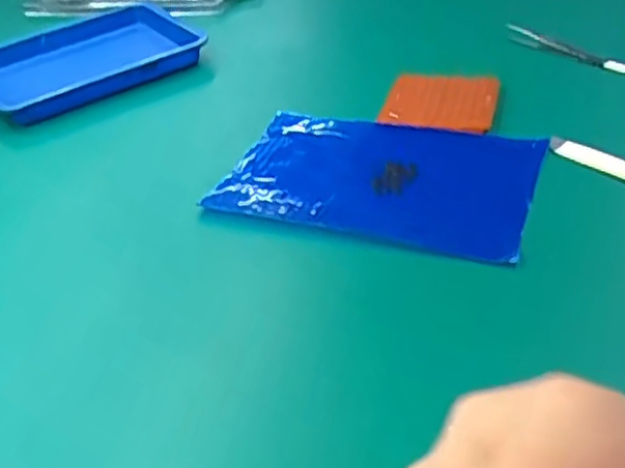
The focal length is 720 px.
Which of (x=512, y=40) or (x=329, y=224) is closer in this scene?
(x=329, y=224)

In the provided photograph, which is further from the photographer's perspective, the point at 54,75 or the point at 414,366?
the point at 54,75

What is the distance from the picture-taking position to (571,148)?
517mm

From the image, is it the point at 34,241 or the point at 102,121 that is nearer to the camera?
the point at 34,241

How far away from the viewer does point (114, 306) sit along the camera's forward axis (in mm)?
445

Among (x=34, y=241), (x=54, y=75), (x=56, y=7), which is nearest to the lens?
(x=34, y=241)

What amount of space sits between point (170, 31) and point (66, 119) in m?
0.186

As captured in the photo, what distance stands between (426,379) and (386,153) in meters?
0.190

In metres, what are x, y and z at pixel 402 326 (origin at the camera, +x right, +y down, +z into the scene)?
(0.055, 0.057, 0.442)

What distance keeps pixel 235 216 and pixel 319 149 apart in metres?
0.102

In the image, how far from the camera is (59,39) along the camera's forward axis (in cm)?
80.0

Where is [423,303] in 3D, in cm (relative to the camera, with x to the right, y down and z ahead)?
(6.9, 4.3, 44.6)

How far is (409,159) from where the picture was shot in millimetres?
541

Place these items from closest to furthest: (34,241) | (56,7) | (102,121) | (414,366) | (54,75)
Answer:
1. (414,366)
2. (34,241)
3. (102,121)
4. (54,75)
5. (56,7)

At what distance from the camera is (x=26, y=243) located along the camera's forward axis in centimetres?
49.4

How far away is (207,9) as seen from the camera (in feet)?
2.793

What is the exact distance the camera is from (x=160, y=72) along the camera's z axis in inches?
27.69

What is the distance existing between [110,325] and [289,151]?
0.694ft

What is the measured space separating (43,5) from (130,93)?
0.959 feet

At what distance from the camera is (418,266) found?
451 mm

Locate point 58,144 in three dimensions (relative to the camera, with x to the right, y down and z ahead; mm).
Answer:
(-220, -78, 620)

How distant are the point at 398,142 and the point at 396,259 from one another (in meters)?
0.143

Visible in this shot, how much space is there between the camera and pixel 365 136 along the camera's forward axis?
1.891ft
